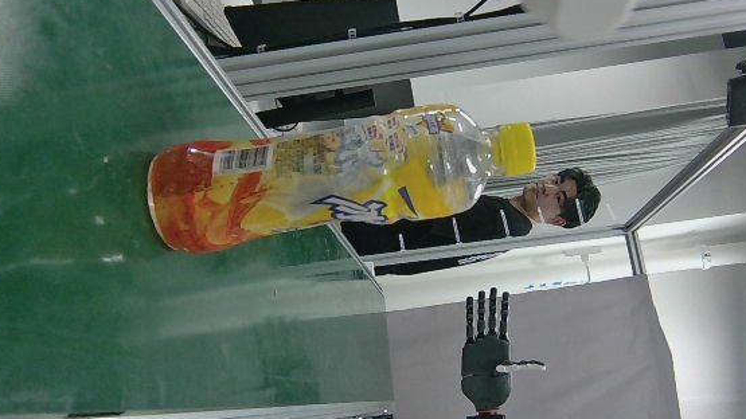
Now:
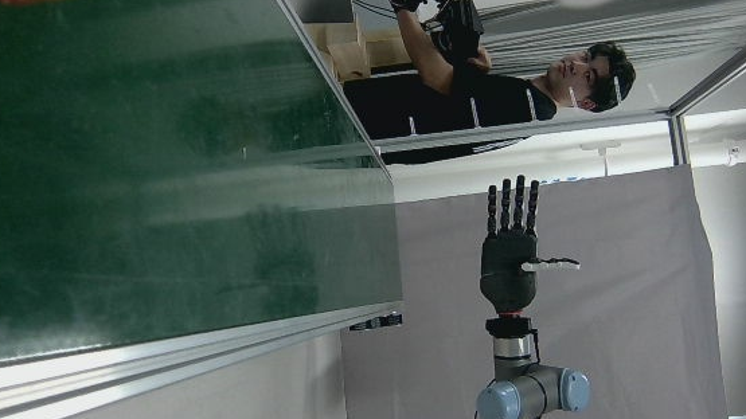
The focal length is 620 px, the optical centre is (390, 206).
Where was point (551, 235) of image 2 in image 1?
[526, 339]
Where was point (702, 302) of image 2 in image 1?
[665, 400]
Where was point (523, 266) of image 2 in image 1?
[497, 368]
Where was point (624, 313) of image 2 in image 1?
[596, 411]
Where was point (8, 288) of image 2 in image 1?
[193, 375]
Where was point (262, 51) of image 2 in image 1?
hidden
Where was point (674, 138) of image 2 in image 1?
[631, 252]
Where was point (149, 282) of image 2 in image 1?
[236, 375]
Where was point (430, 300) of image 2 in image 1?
[420, 400]
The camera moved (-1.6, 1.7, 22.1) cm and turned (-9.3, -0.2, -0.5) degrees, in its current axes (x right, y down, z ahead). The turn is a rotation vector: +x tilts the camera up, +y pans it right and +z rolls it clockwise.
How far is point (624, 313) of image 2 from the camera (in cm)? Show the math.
Match in image 1: (596, 411)
Lens distortion: small
Without the rotation = (596, 411) rotated by (9.3, 0.2, 0.5) degrees = (589, 306)
Shift in x = 589 - 624 = -35 px
Pixels from centre = 589 - 390 = 199 px
Depth = (focal length * move right - pixels from centre * move ahead) / shift = (620 * (-1.6) - 199 * 22.1) / (-35) = (-992 - 4397.9) / (-35) = -5389.9 / (-35) = 154.0 cm
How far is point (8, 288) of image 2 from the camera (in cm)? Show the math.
Match in image 1: (193, 375)
Lens distortion: small
Without the rotation = (193, 375) rotated by (9.3, 0.2, 0.5) degrees = (200, 269)
Shift in x = 200 - 8 = 192 px
Pixels from centre = 200 - 390 = -190 px
Depth = (focal length * move right - pixels from centre * move ahead) / shift = (620 * (-1.6) - (-190) * 22.1) / 192 = (-992 - (-4199)) / 192 = 3207 / 192 = 16.7 cm
